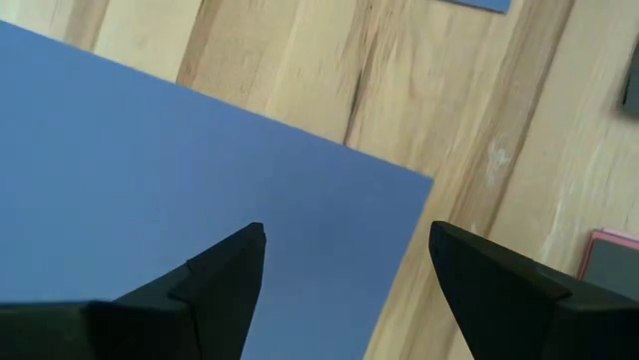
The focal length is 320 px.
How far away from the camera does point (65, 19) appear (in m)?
0.150

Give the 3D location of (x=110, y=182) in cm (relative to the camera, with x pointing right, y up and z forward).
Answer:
(-9.7, 0.0, 14.7)

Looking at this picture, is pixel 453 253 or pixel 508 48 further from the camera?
pixel 508 48

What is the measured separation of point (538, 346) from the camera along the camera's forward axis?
0.062 m

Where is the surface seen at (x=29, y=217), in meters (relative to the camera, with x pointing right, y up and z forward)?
(-0.139, -0.016, 0.152)

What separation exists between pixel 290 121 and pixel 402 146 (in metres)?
0.049

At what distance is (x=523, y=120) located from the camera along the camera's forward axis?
128mm

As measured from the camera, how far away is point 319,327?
13.6 cm

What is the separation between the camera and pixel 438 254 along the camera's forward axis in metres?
0.101

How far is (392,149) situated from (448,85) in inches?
1.35

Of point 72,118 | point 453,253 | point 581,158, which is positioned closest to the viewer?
point 453,253

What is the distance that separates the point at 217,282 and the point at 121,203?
106mm

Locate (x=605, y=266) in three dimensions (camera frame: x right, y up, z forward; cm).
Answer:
(11.0, -3.2, 12.4)

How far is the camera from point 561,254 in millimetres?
126

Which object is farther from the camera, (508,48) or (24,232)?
(24,232)

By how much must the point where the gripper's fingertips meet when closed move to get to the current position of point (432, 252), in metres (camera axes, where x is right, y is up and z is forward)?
(0.026, -0.004, -0.003)

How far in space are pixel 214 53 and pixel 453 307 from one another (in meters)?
0.136

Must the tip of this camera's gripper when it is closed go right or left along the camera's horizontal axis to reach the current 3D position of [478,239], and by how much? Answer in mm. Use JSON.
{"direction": "right", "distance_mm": 34}

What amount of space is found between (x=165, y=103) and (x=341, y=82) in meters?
0.080

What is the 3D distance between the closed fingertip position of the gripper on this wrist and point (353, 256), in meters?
0.028

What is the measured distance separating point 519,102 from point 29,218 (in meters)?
0.224

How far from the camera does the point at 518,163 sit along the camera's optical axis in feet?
0.420

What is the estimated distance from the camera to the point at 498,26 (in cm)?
12.9

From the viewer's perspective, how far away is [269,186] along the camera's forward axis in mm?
139

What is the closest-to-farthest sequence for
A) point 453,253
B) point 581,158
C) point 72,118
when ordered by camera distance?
point 453,253
point 581,158
point 72,118

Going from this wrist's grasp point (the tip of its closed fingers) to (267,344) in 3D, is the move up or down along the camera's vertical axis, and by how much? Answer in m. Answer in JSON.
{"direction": "down", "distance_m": 0.051}
